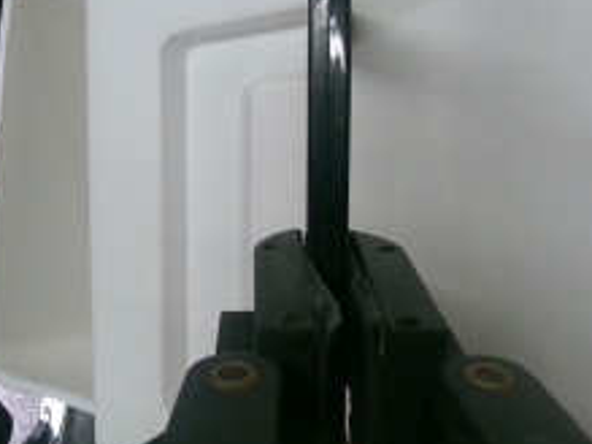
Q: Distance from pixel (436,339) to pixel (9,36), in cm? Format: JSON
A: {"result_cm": 35}
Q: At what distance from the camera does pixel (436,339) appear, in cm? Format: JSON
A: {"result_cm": 7}
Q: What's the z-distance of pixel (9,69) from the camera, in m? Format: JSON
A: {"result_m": 0.34}
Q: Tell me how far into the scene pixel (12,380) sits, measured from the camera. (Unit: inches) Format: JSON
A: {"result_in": 12}
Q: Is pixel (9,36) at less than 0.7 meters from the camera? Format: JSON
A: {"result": true}
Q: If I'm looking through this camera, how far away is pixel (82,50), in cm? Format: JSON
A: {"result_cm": 38}
